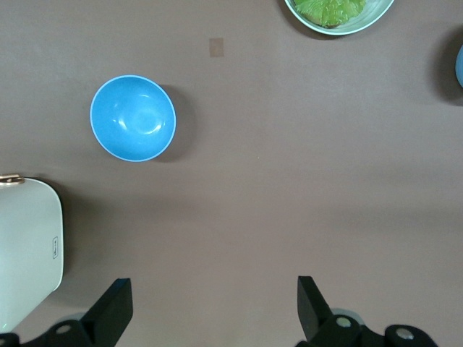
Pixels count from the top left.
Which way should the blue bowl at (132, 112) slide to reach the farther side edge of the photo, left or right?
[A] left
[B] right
B
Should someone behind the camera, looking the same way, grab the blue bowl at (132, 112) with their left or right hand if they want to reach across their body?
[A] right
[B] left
A
